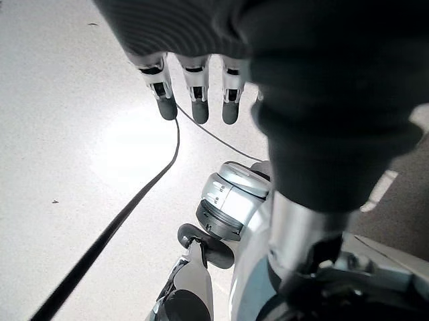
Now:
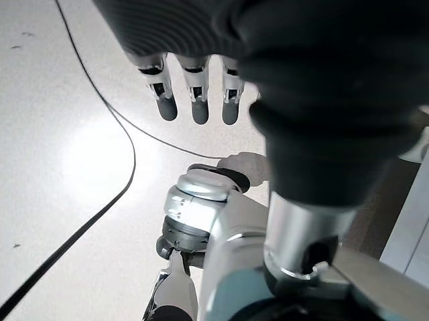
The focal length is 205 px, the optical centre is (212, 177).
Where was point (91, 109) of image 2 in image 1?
[147, 89]
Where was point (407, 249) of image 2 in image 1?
out of view
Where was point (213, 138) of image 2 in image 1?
[256, 138]
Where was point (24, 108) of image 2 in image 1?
[89, 79]
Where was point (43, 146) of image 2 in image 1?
[98, 117]
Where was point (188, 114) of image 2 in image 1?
hidden
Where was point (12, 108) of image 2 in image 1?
[79, 77]
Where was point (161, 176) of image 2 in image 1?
[197, 165]
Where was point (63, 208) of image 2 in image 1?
[102, 177]
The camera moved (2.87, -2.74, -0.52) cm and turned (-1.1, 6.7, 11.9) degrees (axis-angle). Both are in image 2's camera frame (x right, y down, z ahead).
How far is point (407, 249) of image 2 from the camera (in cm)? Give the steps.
Same point in image 1: out of view, so can't triangulate
Depth ≈ 52.9 cm
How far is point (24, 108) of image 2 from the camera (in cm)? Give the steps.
Same point in image 1: (89, 79)
Lens distortion: small
With the camera's turn undone = (89, 79) rotated by (1.1, -6.7, -11.9) degrees = (32, 98)
Disparity in y = 98 - 108 = -10 px
Pixels from centre = 98 - 177 = -79 px
Depth = (focal length · move down - pixels from centre · move ahead) / disparity = (205 · (-2.74) - (-79) · (-0.52)) / (-10) = (-561.7 - 41.08) / (-10) = -602.78 / (-10) = 60.3 cm
